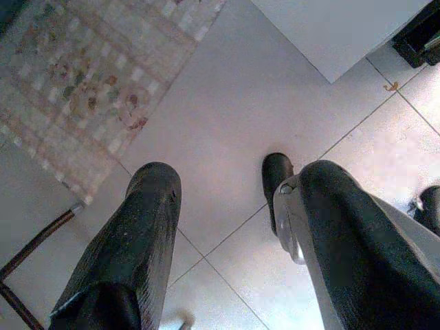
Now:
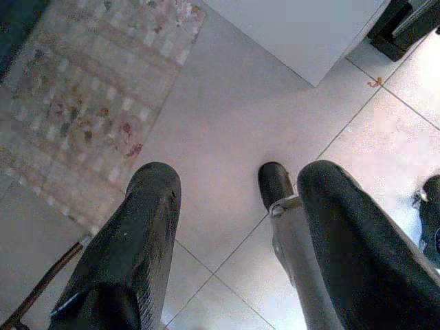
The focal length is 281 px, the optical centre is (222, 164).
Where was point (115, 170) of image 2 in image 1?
[116, 142]
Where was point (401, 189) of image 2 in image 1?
[399, 195]
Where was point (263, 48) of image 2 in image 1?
[284, 36]
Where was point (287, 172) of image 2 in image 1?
[292, 165]
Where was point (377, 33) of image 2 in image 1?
[402, 36]
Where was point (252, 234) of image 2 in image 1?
[248, 222]
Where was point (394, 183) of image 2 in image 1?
[394, 188]
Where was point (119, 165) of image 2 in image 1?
[121, 136]
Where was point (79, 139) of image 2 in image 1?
[82, 105]
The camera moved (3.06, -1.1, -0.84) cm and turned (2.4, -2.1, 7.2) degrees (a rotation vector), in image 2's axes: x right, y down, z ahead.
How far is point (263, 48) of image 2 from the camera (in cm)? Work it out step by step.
In image 1: (284, 36)
Lens distortion: small
Corrected for the turn = (284, 36) rotated by (-2.4, 2.1, -7.2) degrees = (278, 42)
Parallax in x = 278 - 263 = 15 px
Pixels from centre = 278 - 222 = 56 px
Depth = (focal length * move right - pixels from centre * move ahead) / parallax = (281 * 3.06 - 56 * (-0.84)) / 15 = (859.86 - (-47.04)) / 15 = 906.9 / 15 = 60.5 cm
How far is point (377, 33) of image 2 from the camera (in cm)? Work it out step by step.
In image 1: (402, 36)
Lens distortion: small
Corrected for the turn = (402, 36) rotated by (-2.4, 2.1, -7.2) degrees = (396, 25)
Parallax in x = 396 - 377 = 19 px
Pixels from centre = 396 - 222 = 174 px
Depth = (focal length * move right - pixels from centre * move ahead) / parallax = (281 * 3.06 - 174 * (-0.84)) / 19 = (859.86 - (-146.16)) / 19 = 1006.02 / 19 = 52.9 cm
